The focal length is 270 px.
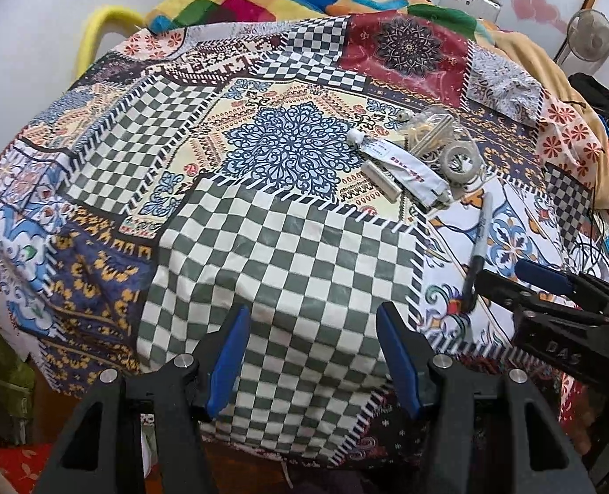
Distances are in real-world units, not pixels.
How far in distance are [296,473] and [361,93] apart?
1.508 feet

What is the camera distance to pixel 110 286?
170mm

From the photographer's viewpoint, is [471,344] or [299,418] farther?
[299,418]

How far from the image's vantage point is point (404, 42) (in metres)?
0.33

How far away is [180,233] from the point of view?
0.626 ft

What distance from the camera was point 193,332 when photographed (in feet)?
0.57

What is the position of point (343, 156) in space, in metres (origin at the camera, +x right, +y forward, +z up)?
(0.035, 0.239, 0.083)

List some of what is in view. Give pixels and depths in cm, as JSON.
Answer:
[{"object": "marker", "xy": [477, 251], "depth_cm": 19.9}]

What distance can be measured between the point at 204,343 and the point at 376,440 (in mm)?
204

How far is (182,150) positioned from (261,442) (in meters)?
0.29

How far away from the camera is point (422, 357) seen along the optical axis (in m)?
0.08

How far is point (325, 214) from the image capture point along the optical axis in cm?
20.9

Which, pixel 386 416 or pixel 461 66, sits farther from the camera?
pixel 461 66

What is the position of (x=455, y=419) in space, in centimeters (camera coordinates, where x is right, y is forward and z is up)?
(3.8, 5.1, -4.5)

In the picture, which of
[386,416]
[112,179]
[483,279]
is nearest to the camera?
[483,279]

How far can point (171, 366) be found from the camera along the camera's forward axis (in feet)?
0.24

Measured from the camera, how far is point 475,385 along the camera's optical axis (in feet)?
0.21

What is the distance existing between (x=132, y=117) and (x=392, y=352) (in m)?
0.35
